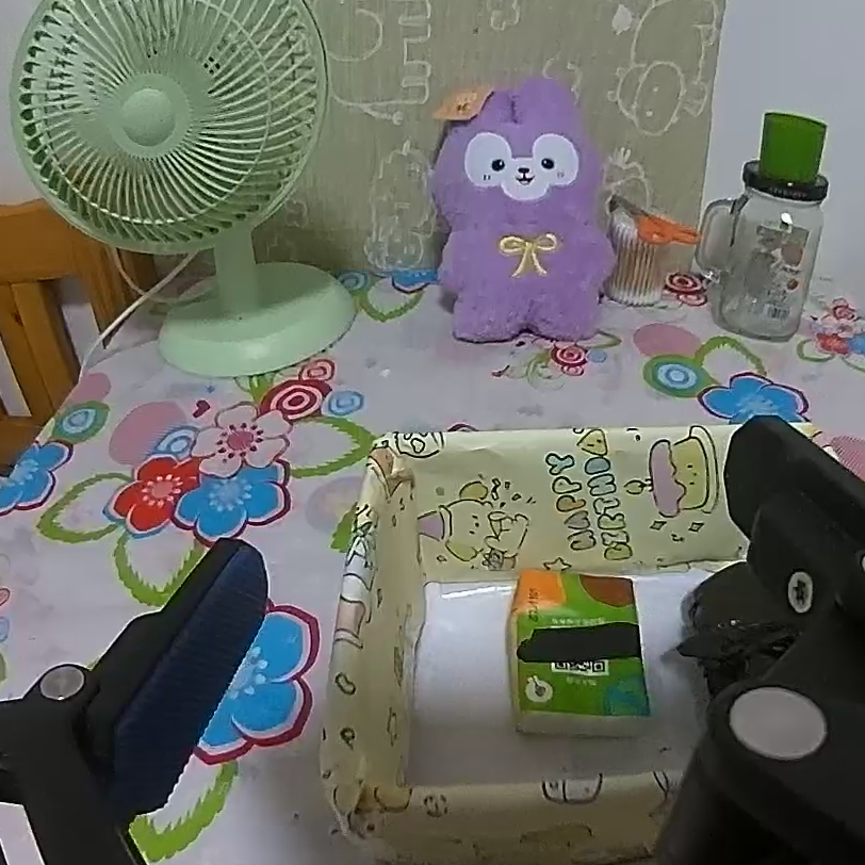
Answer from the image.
For a two-finger grasp, how wide is the purple plush near (531, 257), in inches? 4.7 inches
Give the 3D distance separating the yellow cartoon-print fabric bin near (454, 507) and the purple plush near (531, 257). I need it in inches. 10.3 inches
